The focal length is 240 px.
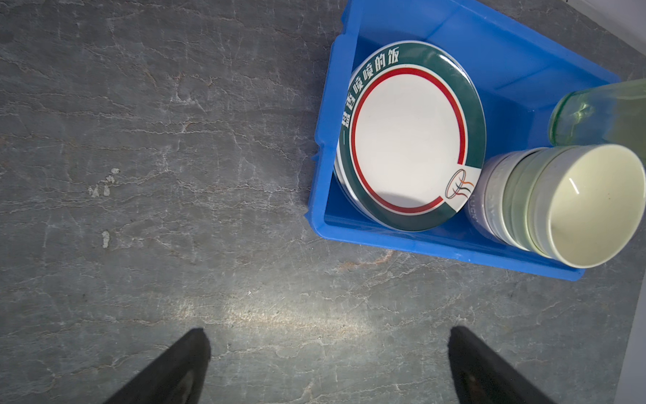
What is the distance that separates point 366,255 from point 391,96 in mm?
191

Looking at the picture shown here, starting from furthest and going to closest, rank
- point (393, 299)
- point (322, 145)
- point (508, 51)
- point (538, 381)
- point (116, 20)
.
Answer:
point (538, 381) → point (393, 299) → point (508, 51) → point (116, 20) → point (322, 145)

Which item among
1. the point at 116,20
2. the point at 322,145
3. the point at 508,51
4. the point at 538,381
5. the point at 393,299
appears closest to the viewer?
the point at 322,145

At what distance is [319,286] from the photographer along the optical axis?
1.063 ft

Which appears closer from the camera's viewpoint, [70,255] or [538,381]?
[70,255]

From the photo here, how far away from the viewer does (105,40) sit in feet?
0.822

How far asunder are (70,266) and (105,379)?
12.3 cm

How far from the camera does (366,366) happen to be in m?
0.349

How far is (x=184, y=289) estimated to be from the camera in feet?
0.929

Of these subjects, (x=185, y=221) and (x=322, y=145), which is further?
(x=185, y=221)

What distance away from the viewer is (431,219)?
0.300m

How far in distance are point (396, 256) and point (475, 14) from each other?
0.274m

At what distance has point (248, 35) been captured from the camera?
0.284 meters

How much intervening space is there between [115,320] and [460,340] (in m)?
0.340

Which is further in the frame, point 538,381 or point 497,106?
point 538,381

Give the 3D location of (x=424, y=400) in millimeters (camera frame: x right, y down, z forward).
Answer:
(158, 291, 380)

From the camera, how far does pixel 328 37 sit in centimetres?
30.7

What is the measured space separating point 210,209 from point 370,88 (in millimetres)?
224

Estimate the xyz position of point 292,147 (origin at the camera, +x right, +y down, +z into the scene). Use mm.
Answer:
(-38, -63, 304)

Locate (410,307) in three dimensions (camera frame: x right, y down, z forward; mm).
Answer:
(130, 147, 362)

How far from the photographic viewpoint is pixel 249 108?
0.289 metres

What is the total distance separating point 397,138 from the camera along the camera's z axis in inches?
11.60

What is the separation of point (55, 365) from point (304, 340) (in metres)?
0.267
